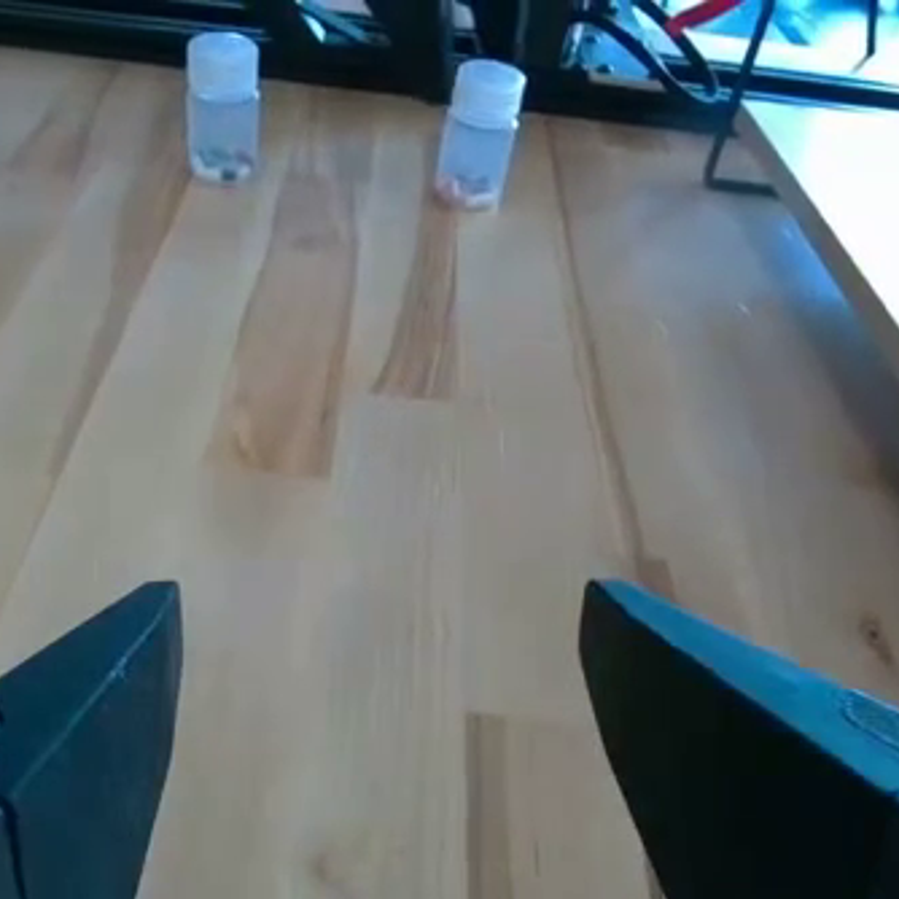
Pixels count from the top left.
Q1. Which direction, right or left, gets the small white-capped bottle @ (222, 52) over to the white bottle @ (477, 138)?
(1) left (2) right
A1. 2

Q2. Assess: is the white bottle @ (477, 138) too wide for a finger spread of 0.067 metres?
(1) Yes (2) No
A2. 2

